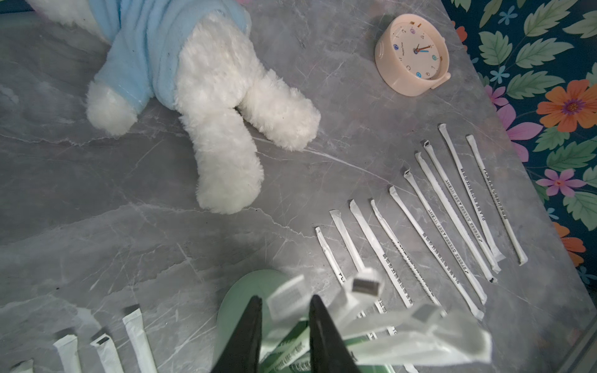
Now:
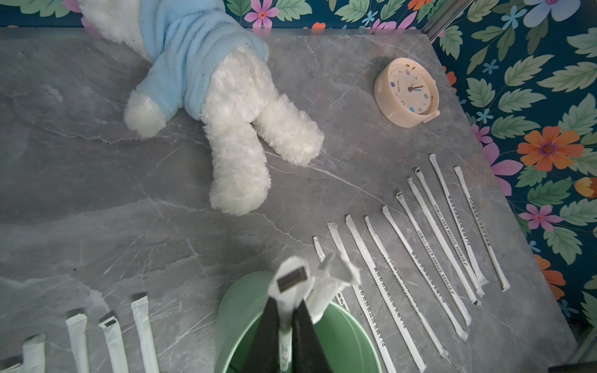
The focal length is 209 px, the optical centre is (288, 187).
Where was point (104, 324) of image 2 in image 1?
[96, 343]
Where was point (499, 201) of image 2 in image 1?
[516, 169]
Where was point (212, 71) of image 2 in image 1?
[180, 49]
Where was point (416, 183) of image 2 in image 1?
[425, 158]
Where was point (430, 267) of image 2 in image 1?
[443, 248]
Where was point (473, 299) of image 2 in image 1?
[489, 277]
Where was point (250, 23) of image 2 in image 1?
out of view
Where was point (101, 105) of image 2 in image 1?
[64, 102]
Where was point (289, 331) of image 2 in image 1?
on the gripper
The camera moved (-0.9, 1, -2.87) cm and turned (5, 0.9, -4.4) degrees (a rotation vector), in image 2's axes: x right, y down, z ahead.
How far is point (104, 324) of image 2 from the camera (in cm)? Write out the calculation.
Same point in image 1: (96, 343)
Lens distortion: small, but non-square pixels can throw off triangulation
Estimated depth ≈ 21.4 cm
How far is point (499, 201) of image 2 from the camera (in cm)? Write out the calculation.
Same point in image 1: (516, 169)
Lens distortion: small
With the camera's turn undone = (516, 169) rotated by (-5, -0.9, 4.4) degrees = (509, 205)
Shift in x = 509 − 499 = 10 px
Pixels from centre = 509 − 288 = 221 px
Depth = (focal length × move right − pixels from centre × move ahead) ÷ shift = (209 × (-0.9) − 221 × (-2.87)) ÷ 10 = (-188.1 − (-634.27)) ÷ 10 = 446.17 ÷ 10 = 44.6 cm
